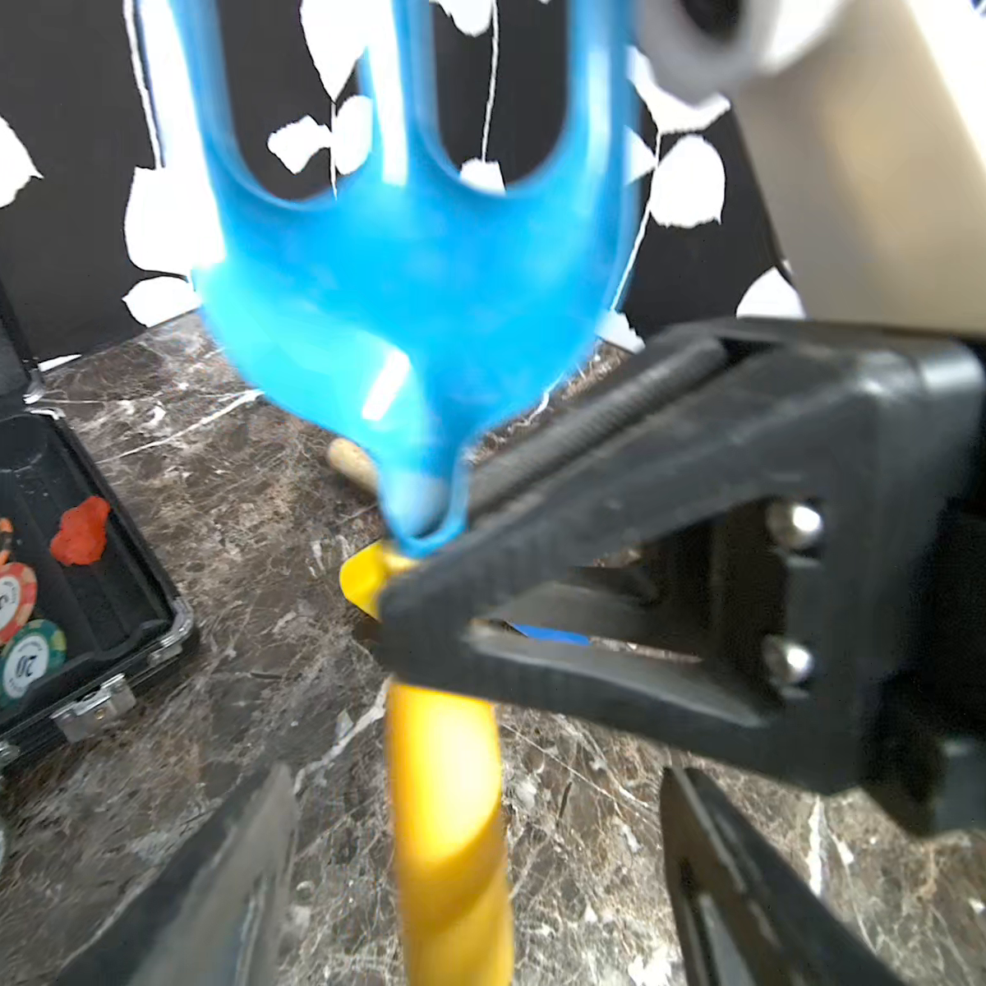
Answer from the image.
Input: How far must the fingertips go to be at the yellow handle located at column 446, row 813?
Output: Approx. 7 mm.
